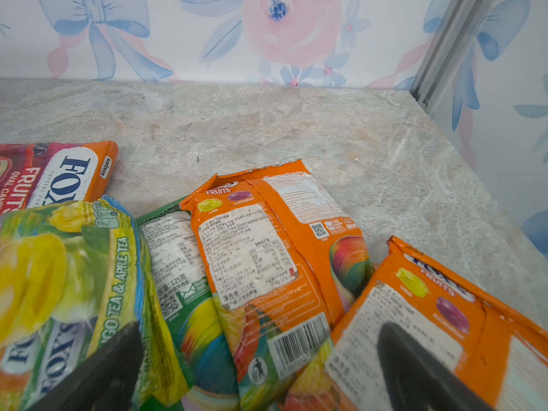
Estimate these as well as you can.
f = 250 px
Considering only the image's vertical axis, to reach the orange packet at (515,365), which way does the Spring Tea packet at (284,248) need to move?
down
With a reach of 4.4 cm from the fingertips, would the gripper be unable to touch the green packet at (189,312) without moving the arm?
Yes
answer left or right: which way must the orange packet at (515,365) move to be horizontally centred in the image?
left
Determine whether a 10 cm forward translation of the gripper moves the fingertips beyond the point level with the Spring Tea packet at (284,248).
Yes
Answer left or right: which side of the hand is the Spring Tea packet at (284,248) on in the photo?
right
